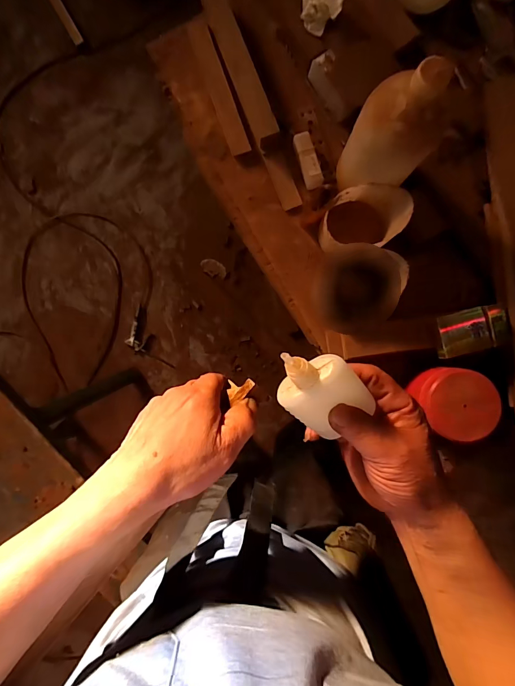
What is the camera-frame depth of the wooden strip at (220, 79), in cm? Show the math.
Edges: (194, 20), (243, 154)
Real size across the line of sight ≈ 22.0 cm
Size in pixels = sqrt((243 - 194)^2 + (154 - 20)^2) = 143 px
Focal length ≈ 350 px
Depth = focal length * real size / size in pixels = 350 * 22.0 / 143 = 53.8 cm
